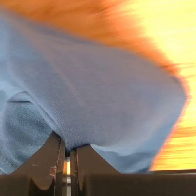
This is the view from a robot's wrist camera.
The distance between the lens and point 52,28 is 33 cm.
The picture puts point 129,29 at a depth of 32 cm.
The direct distance between point 0,2 and point 52,28 works out to 8 cm.
